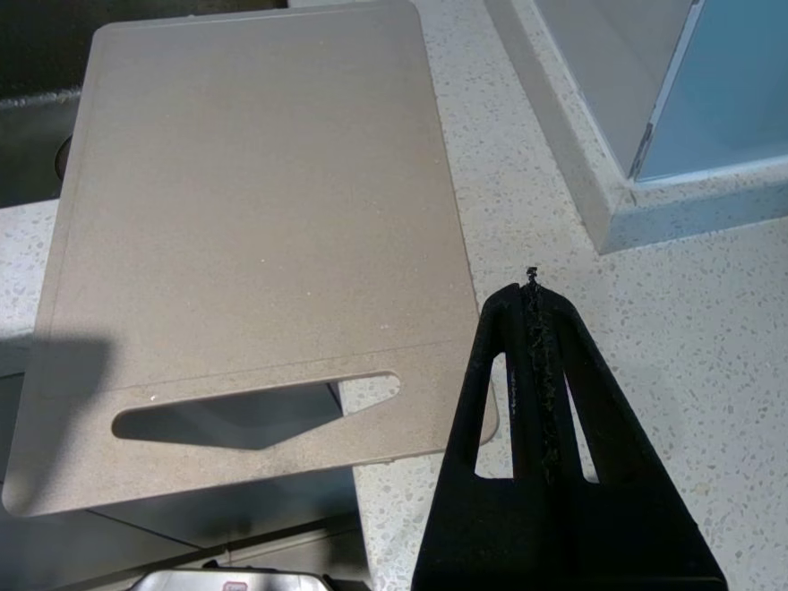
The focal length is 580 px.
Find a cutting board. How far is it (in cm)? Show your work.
Location: (257, 271)
Opposite edges: (46, 271), (461, 236)
Apparent size = sqrt((461 - 46)^2 + (271 - 236)^2) = 416 px
Real size: about 25.1 cm
Distance = focal length * real size / apparent size = 580 * 25.1 / 416 = 35.0 cm
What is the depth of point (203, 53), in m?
0.436
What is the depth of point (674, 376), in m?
0.312
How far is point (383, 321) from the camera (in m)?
0.326
